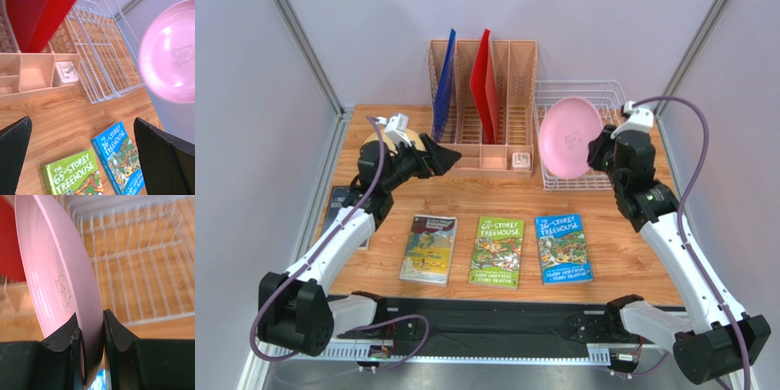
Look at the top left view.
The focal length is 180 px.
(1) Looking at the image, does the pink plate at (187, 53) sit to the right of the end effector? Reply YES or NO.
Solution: YES
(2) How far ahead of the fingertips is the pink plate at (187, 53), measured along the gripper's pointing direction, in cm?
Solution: Roughly 22.2 centimetres.
